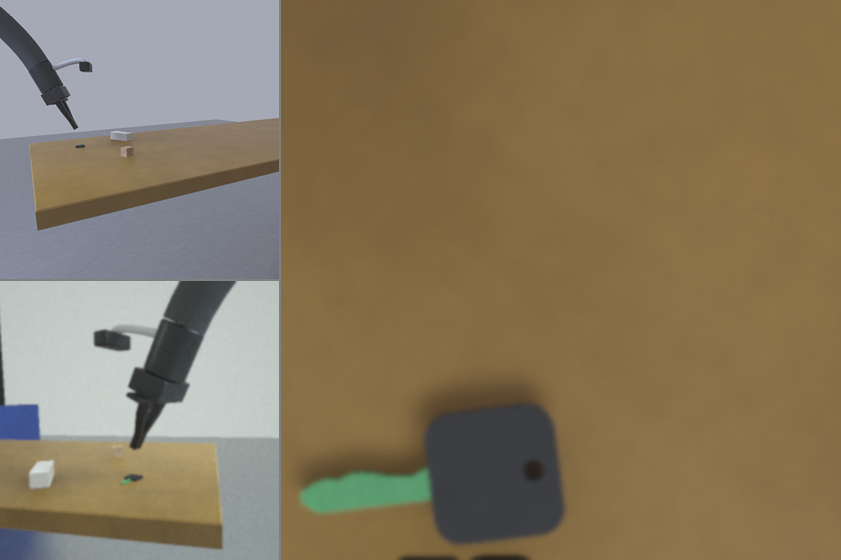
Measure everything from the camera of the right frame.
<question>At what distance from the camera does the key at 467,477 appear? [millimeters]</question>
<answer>Around 203 mm.</answer>
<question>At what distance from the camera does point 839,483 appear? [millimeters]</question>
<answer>Around 213 mm.</answer>
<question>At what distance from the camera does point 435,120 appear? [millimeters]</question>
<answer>Around 208 mm.</answer>
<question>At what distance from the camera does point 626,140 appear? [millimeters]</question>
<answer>Around 211 mm.</answer>
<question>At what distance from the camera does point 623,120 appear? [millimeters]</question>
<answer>Around 211 mm.</answer>
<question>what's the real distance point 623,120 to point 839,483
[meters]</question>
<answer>Around 0.08 m.</answer>
